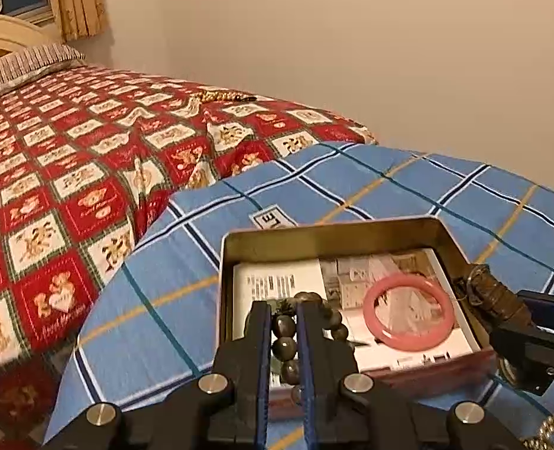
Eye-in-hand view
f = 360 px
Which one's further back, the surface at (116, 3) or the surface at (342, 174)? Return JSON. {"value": "surface at (116, 3)"}
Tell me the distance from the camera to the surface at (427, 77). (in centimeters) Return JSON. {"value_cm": 120.3}
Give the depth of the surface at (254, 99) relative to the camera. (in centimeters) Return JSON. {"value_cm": 75.4}
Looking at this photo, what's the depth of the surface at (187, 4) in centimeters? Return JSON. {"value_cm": 181.8}
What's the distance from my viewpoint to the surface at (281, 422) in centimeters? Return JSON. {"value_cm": 21.7}
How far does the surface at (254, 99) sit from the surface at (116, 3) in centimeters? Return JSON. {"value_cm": 181.0}
